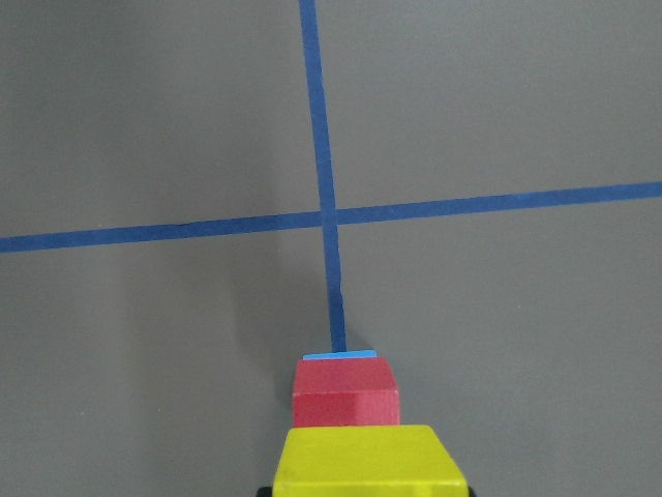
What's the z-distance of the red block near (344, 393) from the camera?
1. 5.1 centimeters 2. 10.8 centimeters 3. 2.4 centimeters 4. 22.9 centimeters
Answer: 4.
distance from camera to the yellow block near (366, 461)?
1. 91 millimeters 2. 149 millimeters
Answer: 2.
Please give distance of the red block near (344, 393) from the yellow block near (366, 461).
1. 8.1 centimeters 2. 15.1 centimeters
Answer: 1.
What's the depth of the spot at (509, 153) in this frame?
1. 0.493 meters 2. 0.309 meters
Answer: 2.
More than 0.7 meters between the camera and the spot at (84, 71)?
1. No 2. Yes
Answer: 1.
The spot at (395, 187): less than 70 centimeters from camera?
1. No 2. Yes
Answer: 2.
